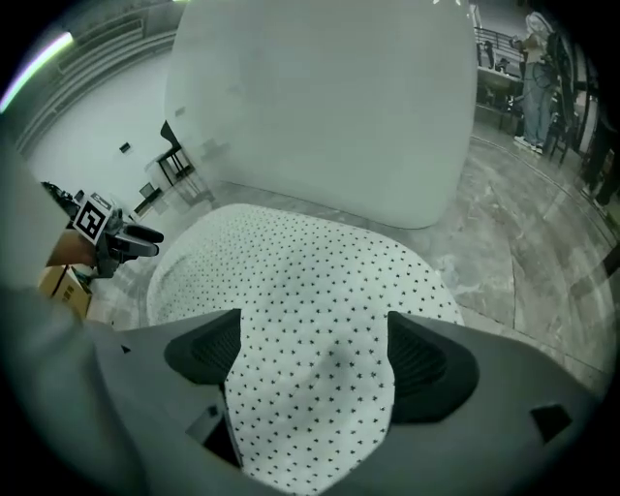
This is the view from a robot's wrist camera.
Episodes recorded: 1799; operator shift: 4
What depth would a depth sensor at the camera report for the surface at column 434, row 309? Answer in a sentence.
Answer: The camera sees the surface at column 434, row 309 at a depth of 4.8in.
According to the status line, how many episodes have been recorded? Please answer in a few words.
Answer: 1799 episodes
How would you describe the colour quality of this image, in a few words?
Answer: Muted, with a greenish-grey tint
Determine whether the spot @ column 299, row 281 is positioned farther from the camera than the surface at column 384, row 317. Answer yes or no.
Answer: yes
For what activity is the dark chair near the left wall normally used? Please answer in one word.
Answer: Sitting
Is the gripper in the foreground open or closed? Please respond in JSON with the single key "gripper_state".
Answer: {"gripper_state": "open"}
